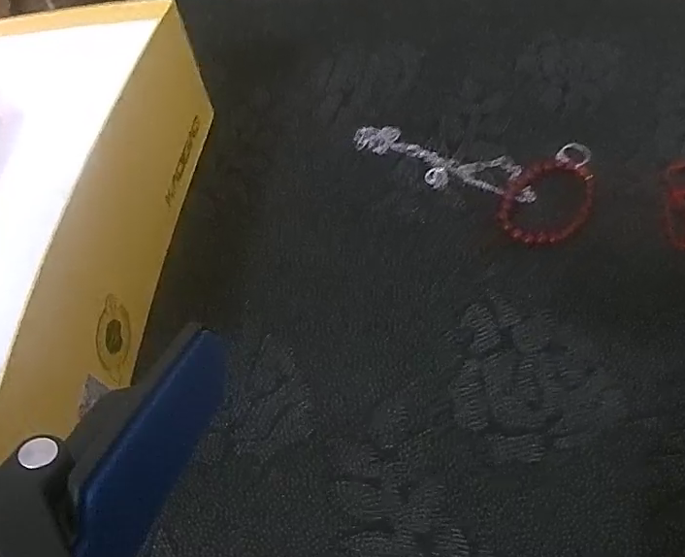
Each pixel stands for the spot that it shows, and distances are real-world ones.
the spot at (71, 279) / the spot at (355, 475) distance	17cm.
the spot at (408, 543) depth value	27cm.
spatial distance the spot at (408, 543) to the spot at (452, 354)	11cm.
the spot at (71, 279) depth from viewpoint	27cm.
the spot at (386, 123) camera distance	41cm.
d(the spot at (94, 74), the spot at (386, 123))	23cm.
the spot at (355, 475) observed depth	29cm.
the spot at (307, 328) camera range	34cm.
